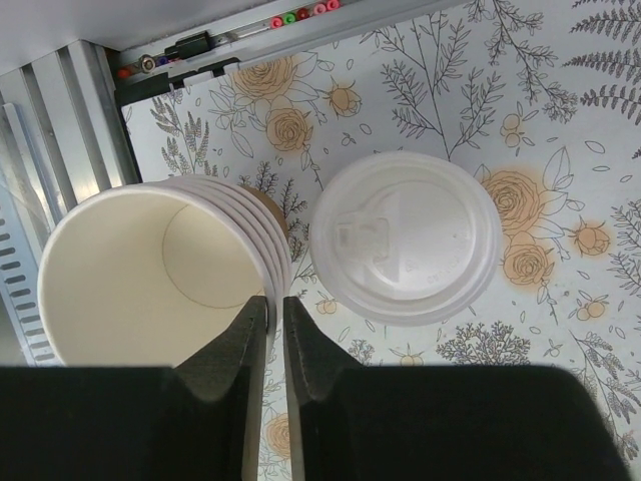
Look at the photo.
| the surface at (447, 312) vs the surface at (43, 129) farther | The surface at (43, 129). |
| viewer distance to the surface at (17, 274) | 30.5 centimeters. |
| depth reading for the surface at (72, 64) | 27.6 centimeters. |
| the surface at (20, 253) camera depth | 30.1 centimeters. |
